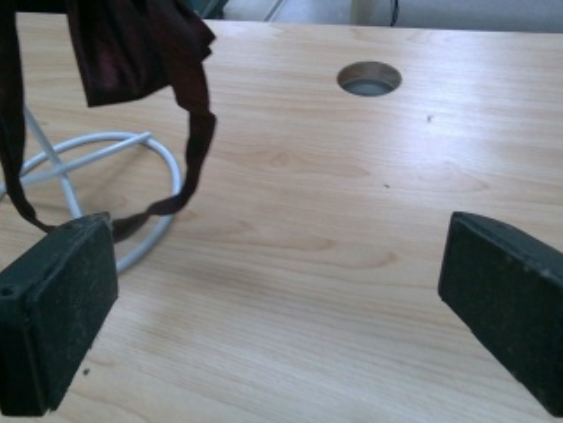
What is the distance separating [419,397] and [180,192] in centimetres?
13.7

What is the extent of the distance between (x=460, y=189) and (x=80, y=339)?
0.220m

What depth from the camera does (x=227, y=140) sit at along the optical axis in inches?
10.81

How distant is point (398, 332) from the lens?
0.601 feet

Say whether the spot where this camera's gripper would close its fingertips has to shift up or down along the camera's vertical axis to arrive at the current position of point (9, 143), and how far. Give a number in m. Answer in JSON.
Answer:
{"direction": "up", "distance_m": 0.032}

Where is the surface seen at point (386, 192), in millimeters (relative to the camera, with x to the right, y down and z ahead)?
(62, -11, 236)

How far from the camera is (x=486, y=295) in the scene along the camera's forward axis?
84mm

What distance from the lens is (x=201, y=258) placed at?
214 mm

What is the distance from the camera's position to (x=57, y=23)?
1.395ft

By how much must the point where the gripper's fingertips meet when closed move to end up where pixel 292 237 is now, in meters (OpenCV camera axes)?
(0.007, 0.008, 0.107)

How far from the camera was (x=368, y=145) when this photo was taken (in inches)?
10.34

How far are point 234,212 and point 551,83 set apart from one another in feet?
0.803

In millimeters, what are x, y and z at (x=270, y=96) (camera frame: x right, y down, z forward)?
(-10, -92, 304)

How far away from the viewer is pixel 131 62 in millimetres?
130

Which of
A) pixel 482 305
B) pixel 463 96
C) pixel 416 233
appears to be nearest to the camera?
pixel 482 305

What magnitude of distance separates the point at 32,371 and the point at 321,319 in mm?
145

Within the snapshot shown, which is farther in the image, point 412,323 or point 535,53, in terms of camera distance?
point 535,53

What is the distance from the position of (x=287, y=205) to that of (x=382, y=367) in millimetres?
104

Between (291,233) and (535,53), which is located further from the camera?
(535,53)

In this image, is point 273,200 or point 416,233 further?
point 273,200

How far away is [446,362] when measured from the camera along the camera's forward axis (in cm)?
17.4

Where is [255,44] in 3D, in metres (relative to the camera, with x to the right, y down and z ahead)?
(-0.025, -0.156, 0.358)

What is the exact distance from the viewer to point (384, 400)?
0.165m

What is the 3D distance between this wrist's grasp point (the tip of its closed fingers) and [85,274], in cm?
5.4

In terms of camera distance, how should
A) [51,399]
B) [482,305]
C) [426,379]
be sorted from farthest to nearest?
[426,379], [482,305], [51,399]

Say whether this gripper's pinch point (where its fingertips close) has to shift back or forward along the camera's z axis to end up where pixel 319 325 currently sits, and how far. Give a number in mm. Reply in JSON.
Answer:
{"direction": "forward", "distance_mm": 74}

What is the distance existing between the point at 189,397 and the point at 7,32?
158mm
